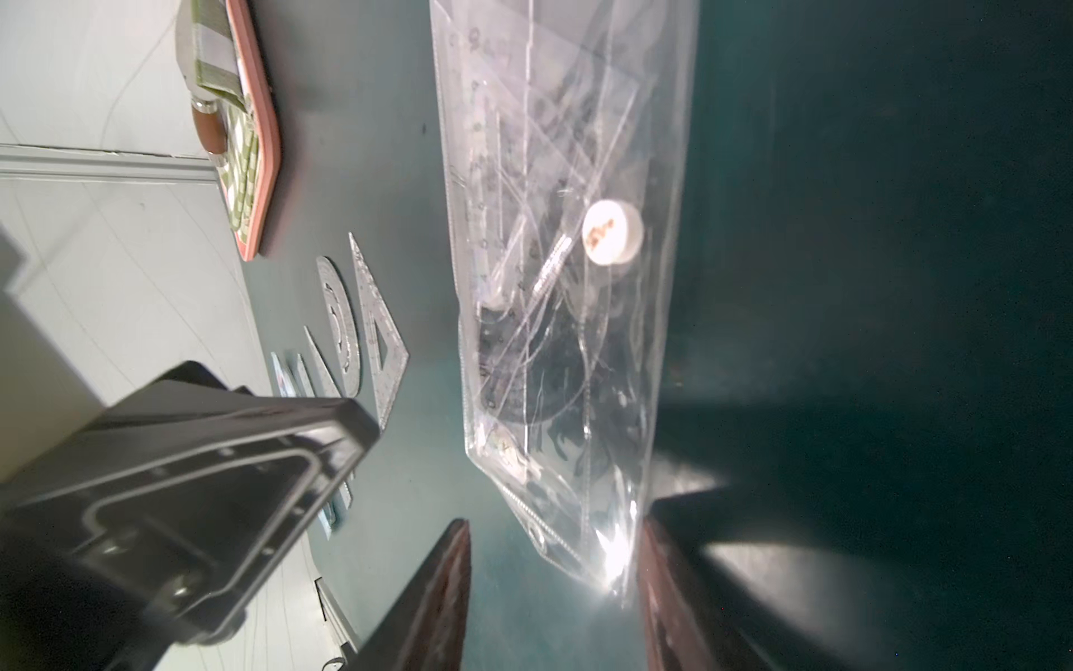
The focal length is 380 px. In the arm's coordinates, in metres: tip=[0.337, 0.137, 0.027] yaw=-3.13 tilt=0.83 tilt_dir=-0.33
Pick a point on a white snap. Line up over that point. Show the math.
White snap: at (612, 229)
Where the gripper would land: (597, 507)
Error right in the image ≈ 0.004 m
Error up in the image ≈ 0.072 m
Image right, in the arm's axes = (cos(yaw), sin(yaw)) = (cos(-3.13), sin(-3.13)) = (-1.000, -0.012)
Image up, in the arm's axes = (-sin(yaw), cos(yaw)) = (0.012, -1.000)
Move = error right × image right + error up × image up = 0.004 × (-1.000, -0.012) + 0.072 × (0.012, -1.000) = (-0.003, -0.072) m
Target = tip + move = (0.337, 0.137) + (-0.003, -0.072) = (0.334, 0.065) m
Distance to move = √((-0.003)² + (-0.072)²) = 0.072 m
Lined up before moving (within 0.02 m)? 0.072 ≥ 0.02, so no
